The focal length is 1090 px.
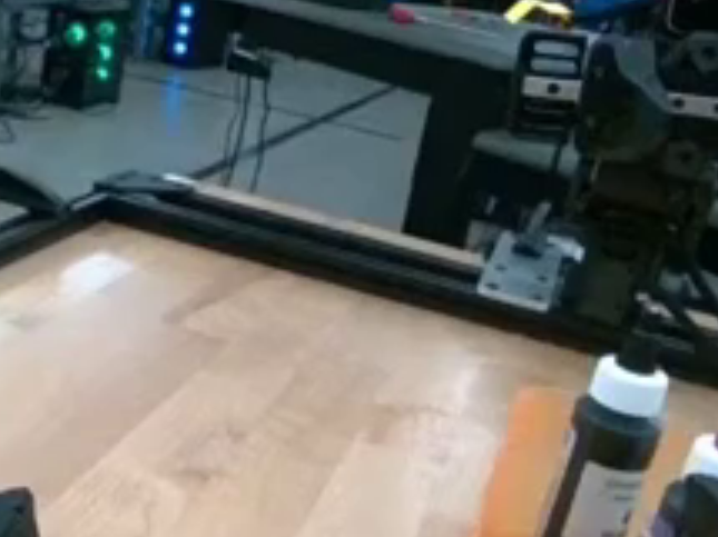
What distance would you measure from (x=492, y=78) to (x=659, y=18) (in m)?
0.567

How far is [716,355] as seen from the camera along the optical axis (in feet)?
2.409

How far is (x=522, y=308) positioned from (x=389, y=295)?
0.091 metres

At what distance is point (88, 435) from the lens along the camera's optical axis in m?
0.484

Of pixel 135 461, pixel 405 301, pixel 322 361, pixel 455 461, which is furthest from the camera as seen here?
pixel 405 301

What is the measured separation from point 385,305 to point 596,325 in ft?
0.456

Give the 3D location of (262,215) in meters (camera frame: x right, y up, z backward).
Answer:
(-0.076, 0.040, -0.826)

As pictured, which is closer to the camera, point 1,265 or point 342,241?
point 1,265

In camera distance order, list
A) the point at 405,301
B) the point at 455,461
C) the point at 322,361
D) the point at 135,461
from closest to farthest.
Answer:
the point at 135,461
the point at 455,461
the point at 322,361
the point at 405,301

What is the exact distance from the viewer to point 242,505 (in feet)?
1.500

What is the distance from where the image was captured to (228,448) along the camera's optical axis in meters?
0.504

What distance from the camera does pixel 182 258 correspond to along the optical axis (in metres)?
0.750

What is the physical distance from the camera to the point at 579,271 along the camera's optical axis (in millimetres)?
734

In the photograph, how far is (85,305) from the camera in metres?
0.633

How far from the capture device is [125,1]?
15.153 feet

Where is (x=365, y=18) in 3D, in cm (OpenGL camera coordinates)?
(0.3, 29.4, -129.5)

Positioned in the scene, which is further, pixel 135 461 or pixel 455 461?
pixel 455 461

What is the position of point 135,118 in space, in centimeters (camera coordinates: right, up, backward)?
(-92.3, 61.2, -437.8)

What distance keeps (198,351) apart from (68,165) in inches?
120.35

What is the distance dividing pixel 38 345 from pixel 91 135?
3508 millimetres

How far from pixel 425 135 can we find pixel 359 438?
2.307ft

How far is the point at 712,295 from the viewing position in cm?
75.5

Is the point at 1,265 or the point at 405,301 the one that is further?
the point at 405,301
